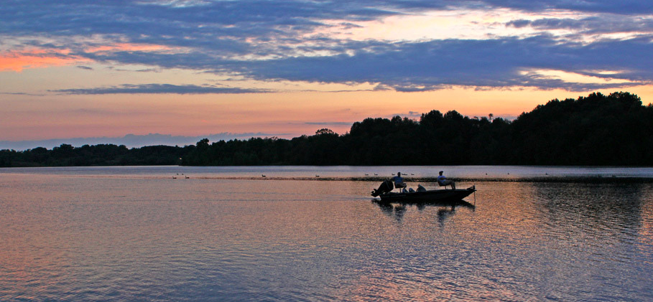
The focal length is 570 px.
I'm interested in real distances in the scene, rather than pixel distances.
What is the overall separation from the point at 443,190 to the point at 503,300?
2398cm

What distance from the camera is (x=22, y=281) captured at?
1398 cm

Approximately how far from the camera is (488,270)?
14.5m

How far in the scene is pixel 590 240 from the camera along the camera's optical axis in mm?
18889

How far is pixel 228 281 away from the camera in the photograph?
1371 centimetres

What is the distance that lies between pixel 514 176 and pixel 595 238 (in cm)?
5541

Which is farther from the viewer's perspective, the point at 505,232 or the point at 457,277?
the point at 505,232

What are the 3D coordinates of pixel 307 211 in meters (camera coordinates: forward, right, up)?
(30.39, -1.00, -3.25)

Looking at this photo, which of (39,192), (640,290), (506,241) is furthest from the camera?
(39,192)

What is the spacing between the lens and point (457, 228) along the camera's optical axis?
22707 mm

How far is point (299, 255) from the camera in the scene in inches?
664

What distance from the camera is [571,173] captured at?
254 ft

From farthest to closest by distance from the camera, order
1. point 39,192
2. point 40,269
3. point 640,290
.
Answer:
point 39,192 → point 40,269 → point 640,290

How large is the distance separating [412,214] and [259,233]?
33.1 feet

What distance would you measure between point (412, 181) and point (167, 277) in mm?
53230

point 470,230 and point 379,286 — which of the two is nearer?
point 379,286

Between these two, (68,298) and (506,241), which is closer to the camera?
(68,298)

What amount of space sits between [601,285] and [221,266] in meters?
9.52

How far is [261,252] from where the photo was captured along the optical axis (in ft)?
57.5

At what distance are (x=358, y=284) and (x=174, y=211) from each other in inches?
776

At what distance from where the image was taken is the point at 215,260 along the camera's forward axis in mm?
16238

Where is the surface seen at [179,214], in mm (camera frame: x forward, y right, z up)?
(29527, -7693, -3306)

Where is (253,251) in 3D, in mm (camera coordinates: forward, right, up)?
(17674, -2271, -3150)
